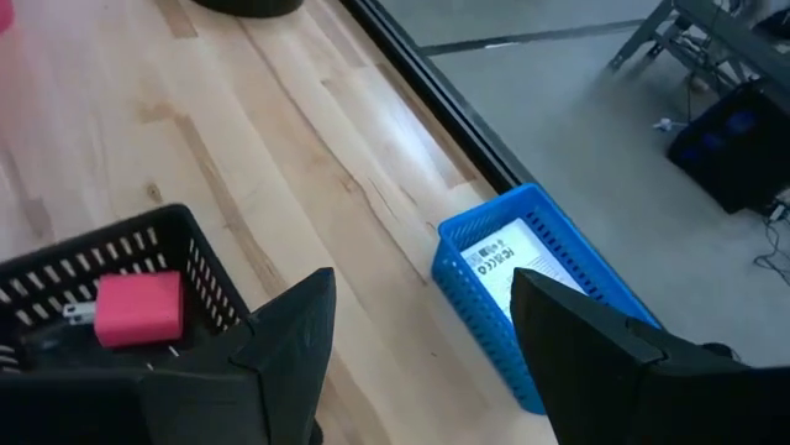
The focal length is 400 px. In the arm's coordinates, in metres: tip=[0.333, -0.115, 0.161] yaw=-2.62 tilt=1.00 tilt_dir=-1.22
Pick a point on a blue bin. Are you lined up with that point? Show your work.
Blue bin: pixel (525, 203)
Going straight down, the gripper lands at: (336, 411)
Gap right in the image ≈ 0.143 m
Gap up in the image ≈ 0.163 m
Image right, in the arm's axes = (cos(yaw), sin(yaw)) = (cos(-2.62), sin(-2.62)) = (-0.867, -0.498)
Image up, in the arm's axes = (-sin(yaw), cos(yaw)) = (0.498, -0.867)
Move = gap right × image right + gap up × image up = 0.143 × (-0.867, -0.498) + 0.163 × (0.498, -0.867) = (-0.043, -0.213) m
Target = tip + move = (0.333, -0.115) + (-0.043, -0.213) = (0.290, -0.328) m
Distance to move = √((-0.043)² + (-0.213)²) = 0.217 m
Lined up (within 0.02 m)? 0.217 ≥ 0.02, so no
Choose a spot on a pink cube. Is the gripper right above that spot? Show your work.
Pink cube: pixel (138, 298)
Going straight down, the gripper lands at: (336, 411)
Gap right in the image ≈ -0.119 m
Gap up in the image ≈ 0.044 m
Image right, in the arm's axes = (cos(yaw), sin(yaw)) = (cos(-2.62), sin(-2.62)) = (-0.867, -0.498)
Image up, in the arm's axes = (-sin(yaw), cos(yaw)) = (0.498, -0.867)
Move = gap right × image right + gap up × image up = -0.119 × (-0.867, -0.498) + 0.044 × (0.498, -0.867) = (0.125, 0.021) m
Target = tip + move = (0.333, -0.115) + (0.125, 0.021) = (0.458, -0.094) m
Distance to move = √(0.125² + 0.021²) = 0.127 m
Lined up (within 0.02 m)? 0.127 ≥ 0.02, so no
